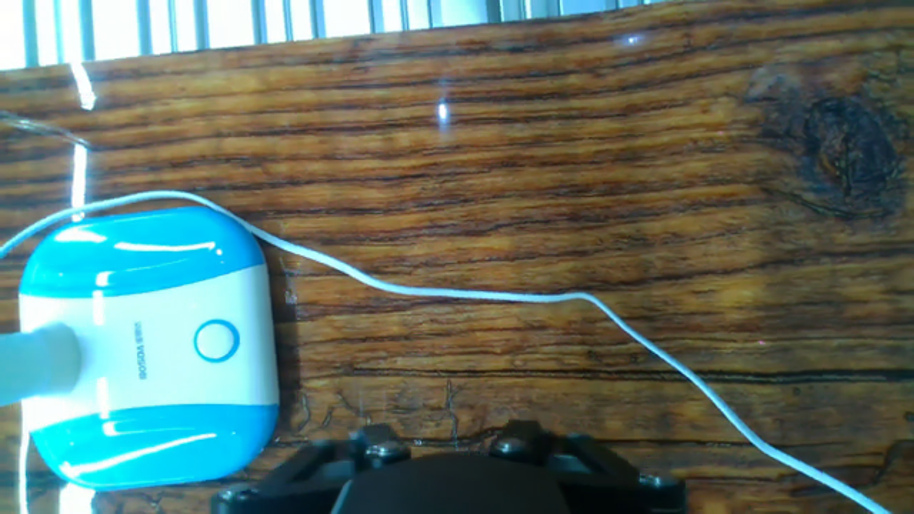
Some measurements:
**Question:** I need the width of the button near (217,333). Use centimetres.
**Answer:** 2.5

